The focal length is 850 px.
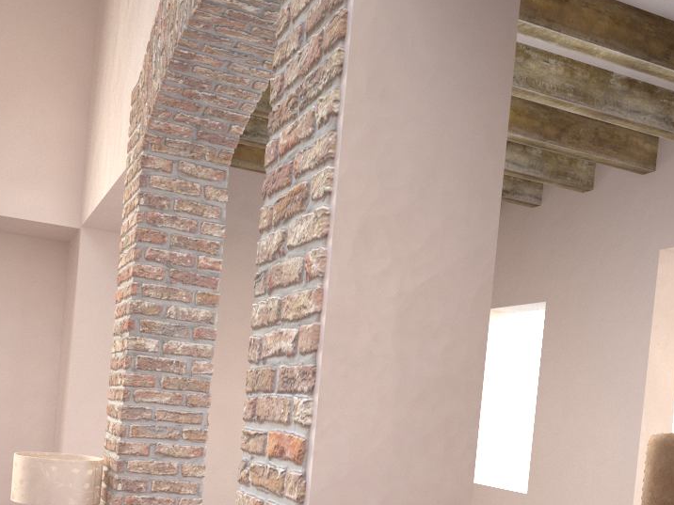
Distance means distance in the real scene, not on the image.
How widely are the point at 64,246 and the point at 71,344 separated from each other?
1.03 metres

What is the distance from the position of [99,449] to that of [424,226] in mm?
4543

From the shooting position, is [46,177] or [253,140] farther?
[46,177]

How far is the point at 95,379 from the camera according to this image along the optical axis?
5.82 m

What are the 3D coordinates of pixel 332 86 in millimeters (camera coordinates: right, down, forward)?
(-8, -325, 1853)

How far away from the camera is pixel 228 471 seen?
6165mm

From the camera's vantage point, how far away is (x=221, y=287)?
635 cm

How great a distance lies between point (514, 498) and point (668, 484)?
9.69ft

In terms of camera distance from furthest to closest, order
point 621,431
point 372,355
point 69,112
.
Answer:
point 69,112, point 621,431, point 372,355

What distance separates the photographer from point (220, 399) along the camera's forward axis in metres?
6.23

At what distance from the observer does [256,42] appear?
3.37 m

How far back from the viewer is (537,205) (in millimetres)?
6133

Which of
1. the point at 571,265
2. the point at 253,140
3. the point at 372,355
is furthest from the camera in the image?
the point at 571,265

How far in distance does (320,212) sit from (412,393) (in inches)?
16.4

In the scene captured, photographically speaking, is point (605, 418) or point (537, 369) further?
point (537, 369)

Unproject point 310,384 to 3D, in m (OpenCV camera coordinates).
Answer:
(-0.05, 0.26, 1.71)

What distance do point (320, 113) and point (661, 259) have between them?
3640 millimetres

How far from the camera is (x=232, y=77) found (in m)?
3.60

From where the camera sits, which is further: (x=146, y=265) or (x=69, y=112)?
(x=69, y=112)

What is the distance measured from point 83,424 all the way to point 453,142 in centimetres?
455

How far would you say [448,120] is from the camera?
1.89 m

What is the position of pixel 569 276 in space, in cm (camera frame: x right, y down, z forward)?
(152, 16, 568)

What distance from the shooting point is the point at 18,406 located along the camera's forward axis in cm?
630
